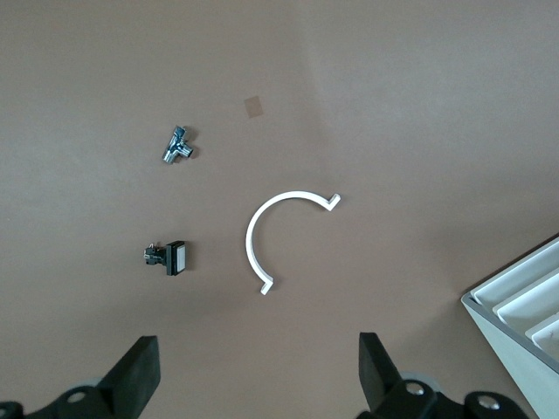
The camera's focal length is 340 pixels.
Q1. What is the distance between the camera and the surface at (26,348)? No need to be exact. Reply in plain English.
A1. The range from the camera to the surface at (26,348) is 58 cm.

Q2. distance camera the surface at (49,117)
No need to be exact. Reply in plain English.
A2. The camera is separated from the surface at (49,117) by 52 cm.

Q3. Report the depth value at the surface at (507,18). No need to be exact. Reply in plain English.
A3. The distance between the lens and the surface at (507,18) is 50 cm.

Q4. The surface at (393,127) is how far from the camera? No need to be exact. Reply in plain English.
A4. The surface at (393,127) is at a depth of 52 cm.

Q5. Compute the depth of the surface at (296,285) in camera coordinates. No need to be exact. Reply in plain English.
A5. The surface at (296,285) sits 56 cm from the camera.

Q6. the camera and the surface at (431,365) more than 70 cm apart?
A6. No

Q7. Depth estimate for the surface at (320,242), please. No need to be exact. Reply in plain English.
A7. Looking through the camera, the surface at (320,242) is about 55 cm away.

